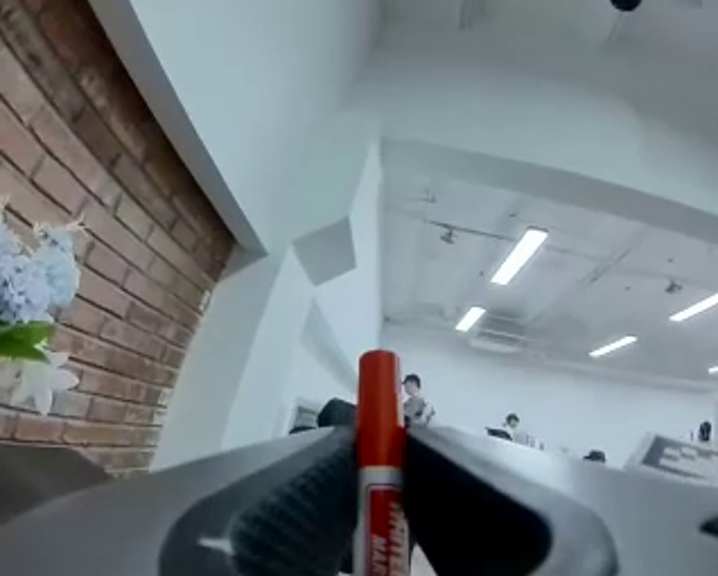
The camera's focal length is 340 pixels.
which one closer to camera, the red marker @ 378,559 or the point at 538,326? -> The red marker @ 378,559 sits closer.
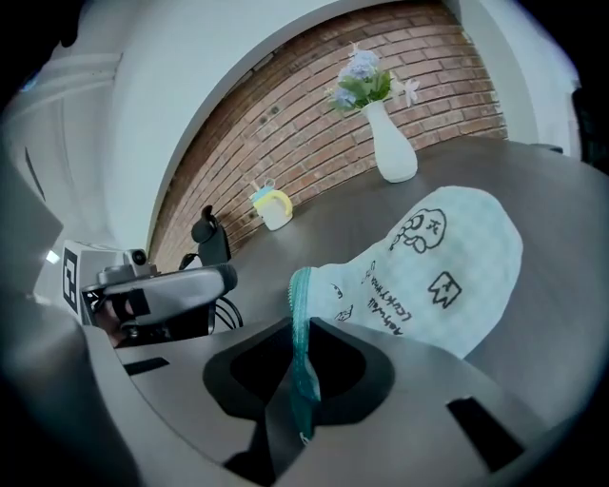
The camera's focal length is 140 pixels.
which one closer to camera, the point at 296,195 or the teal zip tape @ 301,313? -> The teal zip tape @ 301,313 sits closer.
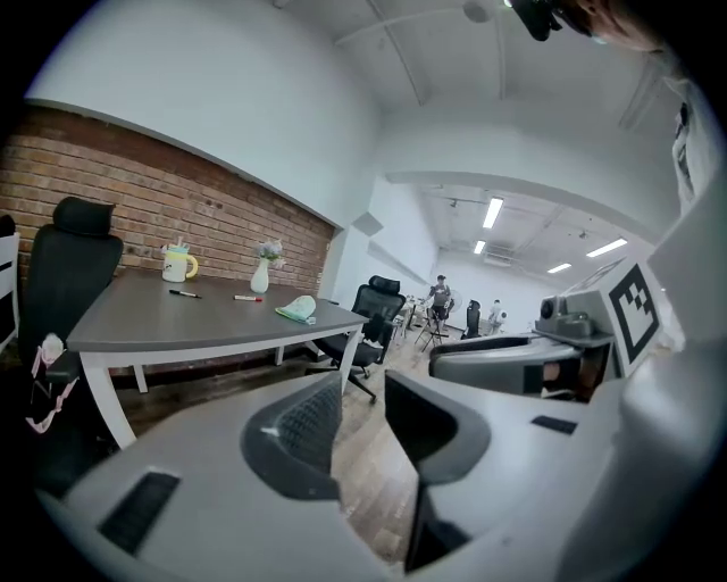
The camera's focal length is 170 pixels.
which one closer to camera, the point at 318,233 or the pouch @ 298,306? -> The pouch @ 298,306 sits closer.
